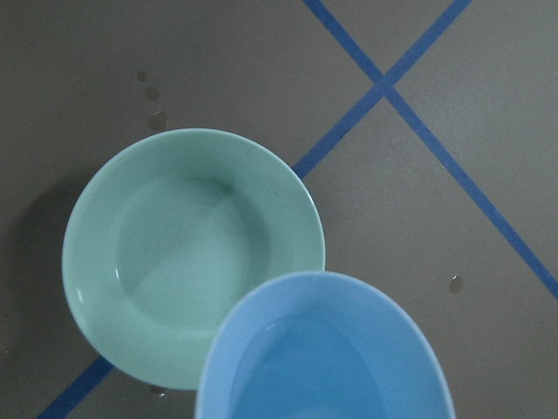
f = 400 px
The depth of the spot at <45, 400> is 20.2 centimetres.
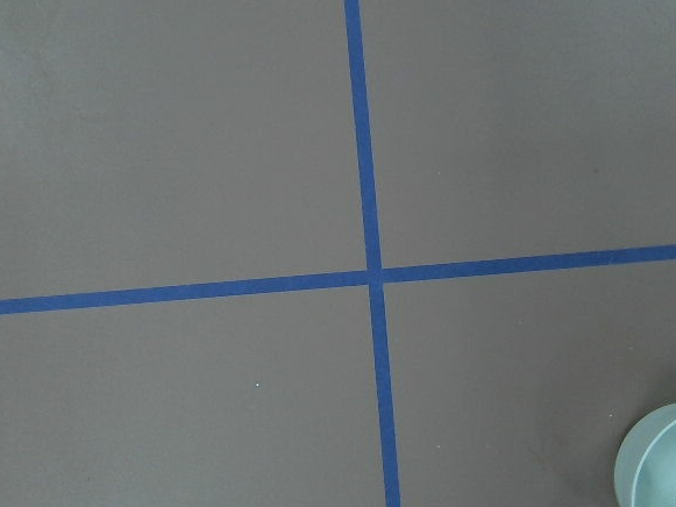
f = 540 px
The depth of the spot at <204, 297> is 37.3 centimetres.
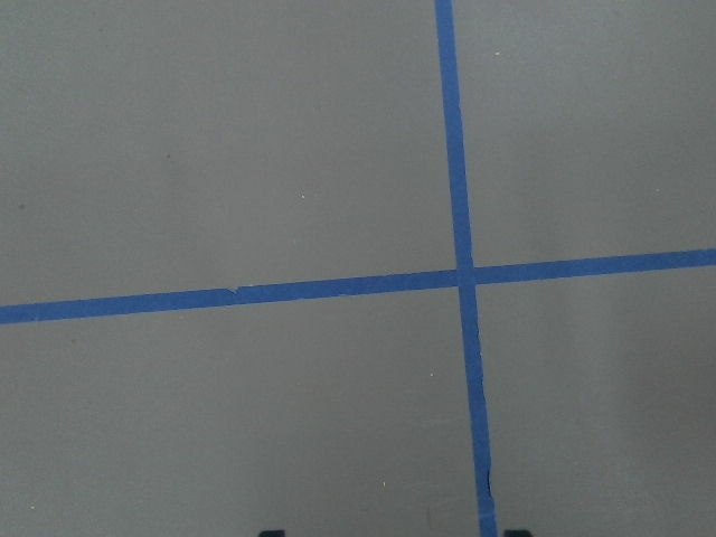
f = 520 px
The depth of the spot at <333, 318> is 30.1 centimetres.
